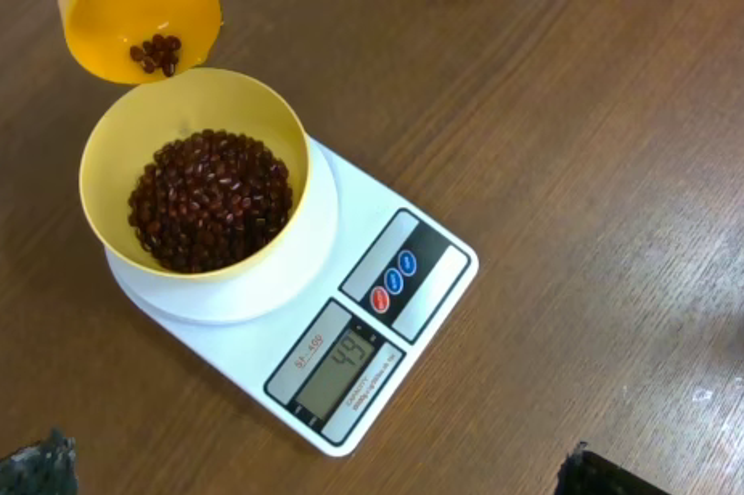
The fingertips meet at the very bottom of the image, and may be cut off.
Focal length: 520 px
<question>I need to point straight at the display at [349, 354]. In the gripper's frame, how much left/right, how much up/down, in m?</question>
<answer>right by 0.015 m, down by 0.096 m</answer>
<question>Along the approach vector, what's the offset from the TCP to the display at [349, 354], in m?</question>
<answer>0.188 m</answer>
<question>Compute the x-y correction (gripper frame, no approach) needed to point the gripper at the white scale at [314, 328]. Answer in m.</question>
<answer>left by 0.006 m, down by 0.084 m</answer>
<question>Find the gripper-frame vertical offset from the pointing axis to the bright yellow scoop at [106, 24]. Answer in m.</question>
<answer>up by 0.077 m</answer>
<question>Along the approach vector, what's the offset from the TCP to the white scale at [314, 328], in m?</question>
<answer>0.196 m</answer>
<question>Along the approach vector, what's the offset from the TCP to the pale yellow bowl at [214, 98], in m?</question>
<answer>0.245 m</answer>
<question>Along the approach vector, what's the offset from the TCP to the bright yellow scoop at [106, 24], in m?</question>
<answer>0.172 m</answer>
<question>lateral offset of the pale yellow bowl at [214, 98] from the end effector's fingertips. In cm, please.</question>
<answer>left by 6.3 cm</answer>
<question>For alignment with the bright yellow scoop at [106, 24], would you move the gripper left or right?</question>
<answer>left</answer>
